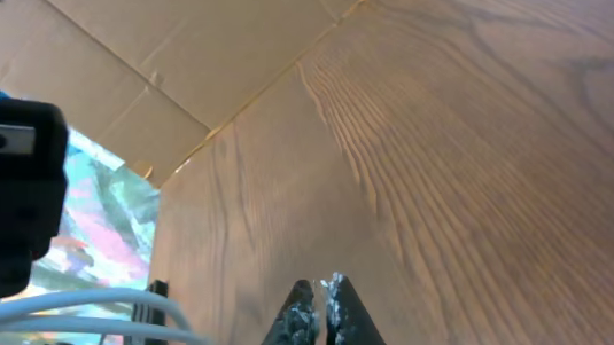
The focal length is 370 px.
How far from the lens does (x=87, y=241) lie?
1.025 m

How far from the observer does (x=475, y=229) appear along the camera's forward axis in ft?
1.116

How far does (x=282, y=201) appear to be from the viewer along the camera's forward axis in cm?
56.3

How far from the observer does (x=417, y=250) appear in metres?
0.368

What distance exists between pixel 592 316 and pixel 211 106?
782 mm

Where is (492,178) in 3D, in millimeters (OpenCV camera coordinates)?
(181, 6, 359)

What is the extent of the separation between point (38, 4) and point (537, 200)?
2.843ft

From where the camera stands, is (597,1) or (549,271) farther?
(597,1)

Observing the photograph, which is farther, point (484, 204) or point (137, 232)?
point (137, 232)

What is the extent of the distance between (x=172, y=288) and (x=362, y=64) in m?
0.498

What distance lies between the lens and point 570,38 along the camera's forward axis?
394 mm

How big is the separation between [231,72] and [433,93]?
490 mm

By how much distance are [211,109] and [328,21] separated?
0.327 meters

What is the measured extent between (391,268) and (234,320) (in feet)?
0.755

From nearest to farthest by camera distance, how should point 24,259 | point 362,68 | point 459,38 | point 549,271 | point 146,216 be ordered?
point 24,259, point 549,271, point 459,38, point 362,68, point 146,216

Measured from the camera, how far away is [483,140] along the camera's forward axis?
1.286ft

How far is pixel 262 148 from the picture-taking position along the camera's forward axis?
2.307 ft

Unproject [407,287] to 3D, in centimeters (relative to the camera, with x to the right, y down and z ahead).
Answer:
(9.6, 10.9, 35.1)

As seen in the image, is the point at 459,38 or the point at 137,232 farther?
the point at 137,232

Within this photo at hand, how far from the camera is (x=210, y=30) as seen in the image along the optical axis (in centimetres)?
77.0

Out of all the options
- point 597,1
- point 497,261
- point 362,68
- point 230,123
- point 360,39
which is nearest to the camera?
point 497,261

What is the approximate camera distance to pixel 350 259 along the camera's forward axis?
416 millimetres

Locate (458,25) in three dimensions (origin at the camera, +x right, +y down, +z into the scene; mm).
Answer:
(217, -210, 532)
